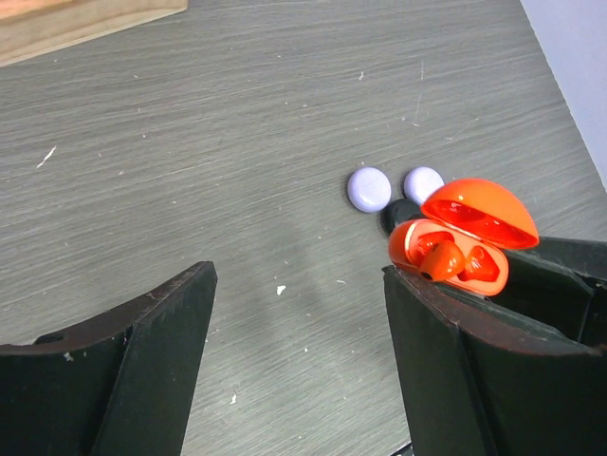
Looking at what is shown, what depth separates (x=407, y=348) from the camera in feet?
0.38

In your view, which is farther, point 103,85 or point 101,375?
point 103,85

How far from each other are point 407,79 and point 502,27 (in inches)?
8.32

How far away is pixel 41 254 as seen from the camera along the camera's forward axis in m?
0.31

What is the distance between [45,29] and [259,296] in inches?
11.83

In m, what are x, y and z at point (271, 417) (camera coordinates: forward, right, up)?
(0.336, -0.029, -0.171)

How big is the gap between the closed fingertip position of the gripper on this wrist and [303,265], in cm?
22.6

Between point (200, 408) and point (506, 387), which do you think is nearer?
point (506, 387)

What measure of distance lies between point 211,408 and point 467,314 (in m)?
0.29

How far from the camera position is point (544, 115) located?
1.751 ft

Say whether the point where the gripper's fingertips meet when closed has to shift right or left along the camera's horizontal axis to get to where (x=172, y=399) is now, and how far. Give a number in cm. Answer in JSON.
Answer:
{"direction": "left", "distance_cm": 3.4}

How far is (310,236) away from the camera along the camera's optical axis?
38.4 centimetres

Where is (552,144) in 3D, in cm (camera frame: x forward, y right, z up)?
(52.6, 35.6, 12.1)

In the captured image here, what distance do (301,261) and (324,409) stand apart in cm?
14.3

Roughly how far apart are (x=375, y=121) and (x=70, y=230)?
1.101 ft

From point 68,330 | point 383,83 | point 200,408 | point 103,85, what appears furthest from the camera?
point 383,83

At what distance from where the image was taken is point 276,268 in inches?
14.42

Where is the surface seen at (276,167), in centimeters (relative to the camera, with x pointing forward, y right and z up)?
(38.8, -2.8, 6.4)

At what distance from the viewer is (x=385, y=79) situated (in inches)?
17.96

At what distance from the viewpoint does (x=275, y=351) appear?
1.147ft

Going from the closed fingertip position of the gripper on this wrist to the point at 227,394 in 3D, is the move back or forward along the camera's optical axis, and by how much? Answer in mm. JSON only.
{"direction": "forward", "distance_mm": 179}

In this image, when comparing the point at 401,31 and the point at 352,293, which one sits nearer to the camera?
the point at 352,293

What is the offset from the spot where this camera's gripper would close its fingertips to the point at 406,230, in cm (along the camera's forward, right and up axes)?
(-0.6, 4.2, 1.7)

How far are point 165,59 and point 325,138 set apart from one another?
0.18 m

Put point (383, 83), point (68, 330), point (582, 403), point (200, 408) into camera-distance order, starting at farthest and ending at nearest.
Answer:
point (383, 83) → point (200, 408) → point (68, 330) → point (582, 403)

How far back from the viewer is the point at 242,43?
405 millimetres

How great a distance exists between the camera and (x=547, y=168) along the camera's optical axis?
0.51 m
